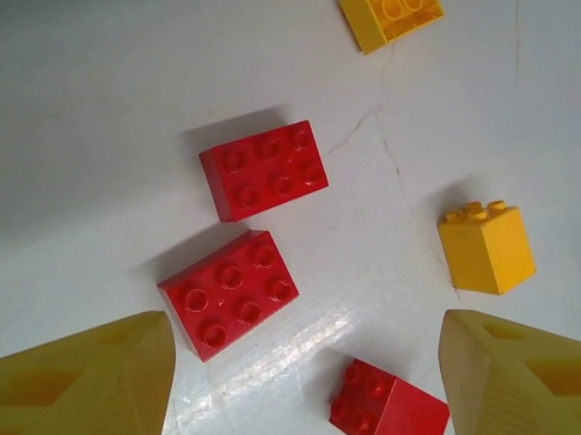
> How far forward must the end effector still travel before its fingertips draw level with the tipped yellow lego near column 488, row 249?
A: 12.7 cm B: 7.8 cm
A: 12.7 cm
> Quick one: lateral offset from the jaws to the tipped yellow lego near column 488, row 249?
A: right by 9.4 cm B: left by 9.4 cm
A: right by 9.4 cm
> Given the gripper's current pointing direction, how far ahead of the fingertips is the flat yellow lego near column 393, row 7?
A: 34.9 cm B: 18.7 cm
B: 18.7 cm
